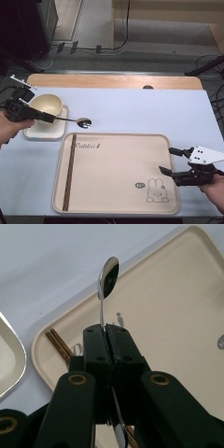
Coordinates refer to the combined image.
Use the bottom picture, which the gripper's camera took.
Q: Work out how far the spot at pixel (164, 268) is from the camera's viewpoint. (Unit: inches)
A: 14 in
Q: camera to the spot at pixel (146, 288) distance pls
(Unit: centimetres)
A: 33 cm
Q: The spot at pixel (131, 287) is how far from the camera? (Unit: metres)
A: 0.32 m
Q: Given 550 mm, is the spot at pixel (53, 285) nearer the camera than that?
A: yep
